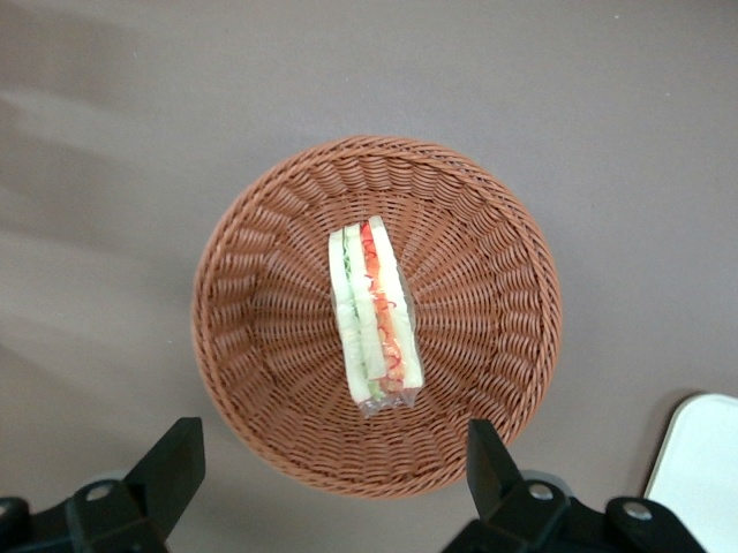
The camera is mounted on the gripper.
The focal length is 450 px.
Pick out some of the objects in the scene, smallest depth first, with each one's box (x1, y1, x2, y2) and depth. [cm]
wrapped sandwich: [329, 217, 424, 416]; 30.6 cm
brown wicker basket: [193, 136, 562, 498]; 38.8 cm
white plastic tray: [646, 394, 738, 553]; 42.0 cm

